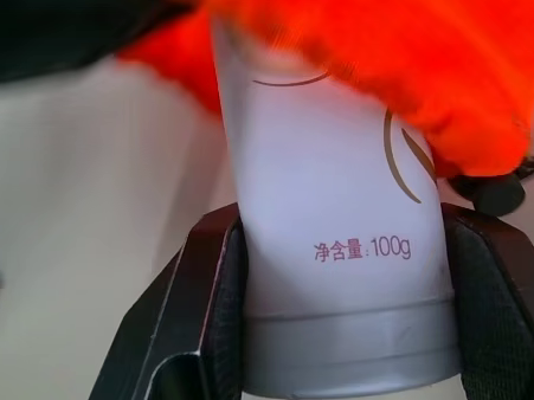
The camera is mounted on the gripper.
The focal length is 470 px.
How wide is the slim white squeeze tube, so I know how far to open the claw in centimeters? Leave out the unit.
3.5
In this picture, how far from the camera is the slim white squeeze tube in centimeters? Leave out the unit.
7.4
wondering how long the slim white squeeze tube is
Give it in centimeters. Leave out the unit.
5.3
